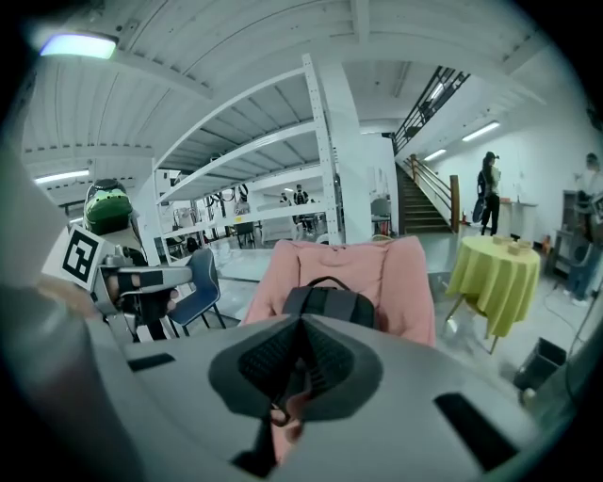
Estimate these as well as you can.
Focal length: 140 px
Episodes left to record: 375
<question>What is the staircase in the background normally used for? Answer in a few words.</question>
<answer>Walking between floors</answer>
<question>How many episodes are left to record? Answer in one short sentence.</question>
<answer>There are 375 episodes left to record.</answer>
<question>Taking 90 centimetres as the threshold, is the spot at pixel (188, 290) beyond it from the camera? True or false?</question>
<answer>True.</answer>
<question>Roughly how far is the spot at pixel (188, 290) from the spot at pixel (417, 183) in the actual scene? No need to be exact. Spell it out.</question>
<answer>Six hundred seventeen centimetres.</answer>
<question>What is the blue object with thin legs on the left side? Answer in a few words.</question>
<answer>A blue chair</answer>
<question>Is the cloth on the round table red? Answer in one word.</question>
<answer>No</answer>
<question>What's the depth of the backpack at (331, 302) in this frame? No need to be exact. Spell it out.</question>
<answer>Thirty-six centimetres.</answer>
